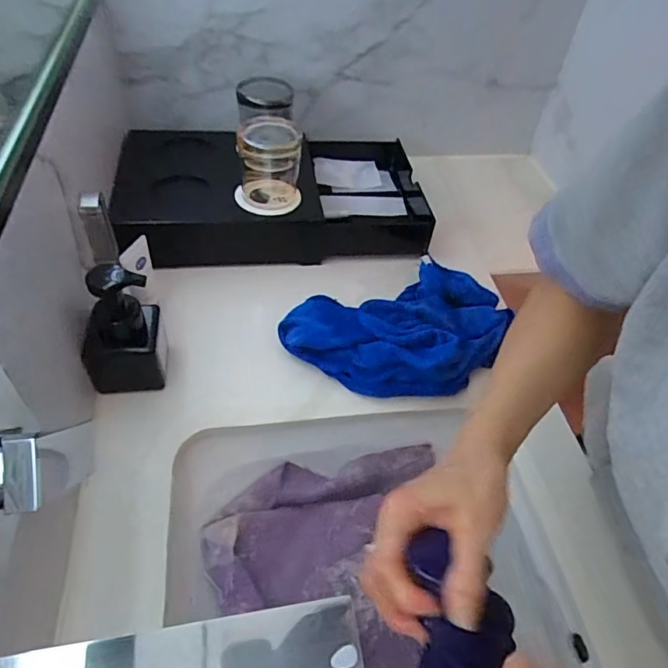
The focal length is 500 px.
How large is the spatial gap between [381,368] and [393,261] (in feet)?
0.681

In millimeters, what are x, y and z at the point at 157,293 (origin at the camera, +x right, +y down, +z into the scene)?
(-214, -49, 609)

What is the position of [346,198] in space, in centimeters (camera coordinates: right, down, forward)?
(2.0, -20.9, 77.5)

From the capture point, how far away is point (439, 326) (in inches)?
23.19

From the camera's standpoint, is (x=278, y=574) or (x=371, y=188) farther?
(x=371, y=188)

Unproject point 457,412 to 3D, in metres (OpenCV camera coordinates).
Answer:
(0.142, 0.090, 0.581)

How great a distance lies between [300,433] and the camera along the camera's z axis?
0.561 meters

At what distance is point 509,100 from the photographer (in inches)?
33.71

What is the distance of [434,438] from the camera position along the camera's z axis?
0.582m

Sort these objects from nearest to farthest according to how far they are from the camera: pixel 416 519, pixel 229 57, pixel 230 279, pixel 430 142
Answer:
pixel 416 519 → pixel 230 279 → pixel 229 57 → pixel 430 142

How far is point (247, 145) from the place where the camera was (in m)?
0.606

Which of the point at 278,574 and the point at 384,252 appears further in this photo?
the point at 384,252

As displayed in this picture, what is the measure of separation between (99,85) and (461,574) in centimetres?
73.7

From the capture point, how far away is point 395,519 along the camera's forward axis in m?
0.324

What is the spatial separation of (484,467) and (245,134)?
47.2cm

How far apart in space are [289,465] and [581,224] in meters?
0.375

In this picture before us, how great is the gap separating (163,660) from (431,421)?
392 mm

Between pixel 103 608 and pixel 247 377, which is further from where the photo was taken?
pixel 247 377

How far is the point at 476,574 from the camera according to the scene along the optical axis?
299 millimetres

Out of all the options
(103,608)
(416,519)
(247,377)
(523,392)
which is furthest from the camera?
(247,377)

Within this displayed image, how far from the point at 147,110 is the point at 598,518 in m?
0.798

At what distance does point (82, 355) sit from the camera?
0.494 meters

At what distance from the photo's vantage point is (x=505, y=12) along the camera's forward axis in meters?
0.752
